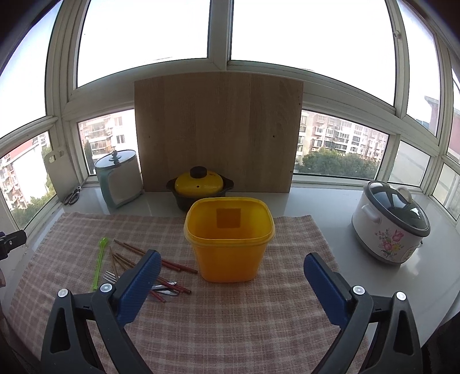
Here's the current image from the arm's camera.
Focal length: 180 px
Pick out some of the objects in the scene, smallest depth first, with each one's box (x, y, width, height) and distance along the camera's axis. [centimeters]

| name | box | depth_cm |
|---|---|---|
| silver fork | [103, 271, 76, 25] | 31.0 |
| yellow plastic bin | [184, 197, 91, 86] | 38.6 |
| green plastic spoon | [92, 237, 17, 54] | 38.6 |
| yellow black cooking pot | [166, 166, 68, 46] | 48.0 |
| white container | [95, 150, 48, 58] | 48.1 |
| brown wooden board | [135, 72, 168, 120] | 52.8 |

